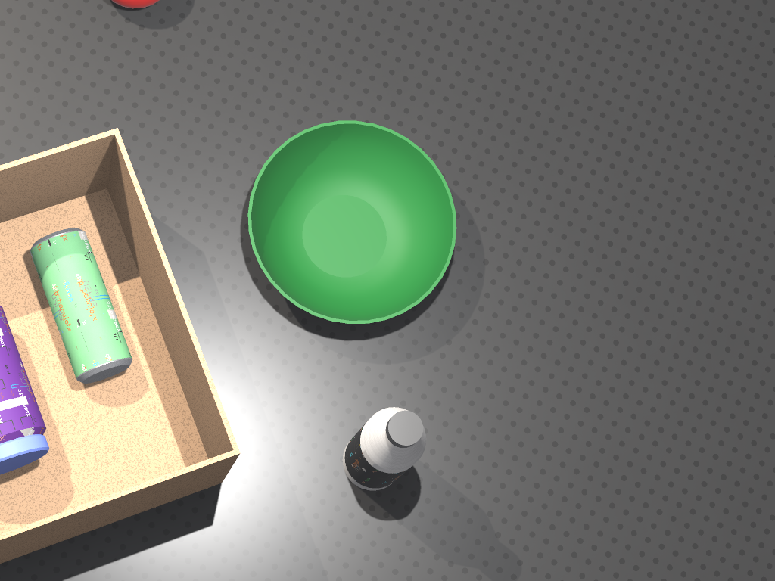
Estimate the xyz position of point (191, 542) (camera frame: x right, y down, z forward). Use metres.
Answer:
(-0.177, 0.227, 1.922)

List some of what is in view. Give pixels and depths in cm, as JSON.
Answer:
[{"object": "bowl", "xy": [352, 222], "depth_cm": 201.3}, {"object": "can", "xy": [81, 305], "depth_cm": 189.8}]

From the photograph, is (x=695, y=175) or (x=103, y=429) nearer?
(x=103, y=429)

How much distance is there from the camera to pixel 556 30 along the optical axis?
6.883 ft

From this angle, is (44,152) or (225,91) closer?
(44,152)

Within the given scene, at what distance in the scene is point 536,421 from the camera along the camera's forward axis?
2.001m

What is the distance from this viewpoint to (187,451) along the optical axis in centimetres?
193.7

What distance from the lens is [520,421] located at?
6.557 feet

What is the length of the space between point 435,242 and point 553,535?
295mm

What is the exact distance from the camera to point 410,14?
2.076m

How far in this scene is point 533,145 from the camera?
2066 mm

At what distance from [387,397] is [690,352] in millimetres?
300

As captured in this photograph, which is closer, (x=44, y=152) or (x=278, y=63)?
(x=44, y=152)

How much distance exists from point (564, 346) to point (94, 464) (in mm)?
457

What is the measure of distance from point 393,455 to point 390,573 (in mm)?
170

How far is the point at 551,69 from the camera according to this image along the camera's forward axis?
2.087 meters

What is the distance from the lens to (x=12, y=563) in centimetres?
189.1

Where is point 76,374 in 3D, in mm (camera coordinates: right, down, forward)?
(-278, 76, 1903)
